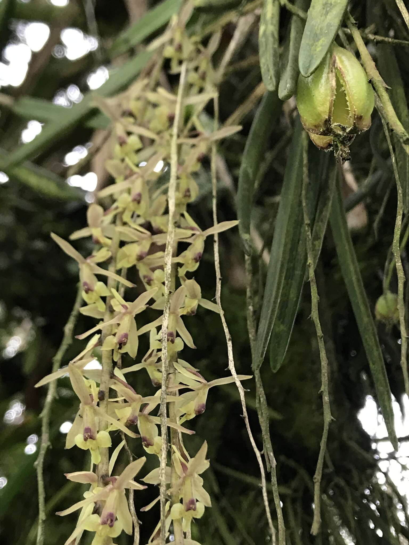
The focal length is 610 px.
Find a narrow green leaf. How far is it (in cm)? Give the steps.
Pixel: (362, 310)
Endpoints: (338, 184), (397, 448)
Span in the image = √((397 - 338)² + (448 - 184)²) = 271 px
Actual span ≈ 8.2 cm
Depth = focal length · actual span / span in the image = 610 · 8.2 / 271 = 18.5 cm
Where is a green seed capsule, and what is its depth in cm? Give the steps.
Pixel: (336, 100)
Endpoints: (331, 149), (340, 47)
Span in the image = √((340 - 331)² + (149 - 47)²) = 102 px
Actual span ≈ 2.5 cm
Depth = focal length · actual span / span in the image = 610 · 2.5 / 102 = 15.0 cm
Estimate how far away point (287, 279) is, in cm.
18.4
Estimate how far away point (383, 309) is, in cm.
20.1
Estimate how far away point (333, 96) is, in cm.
14.6
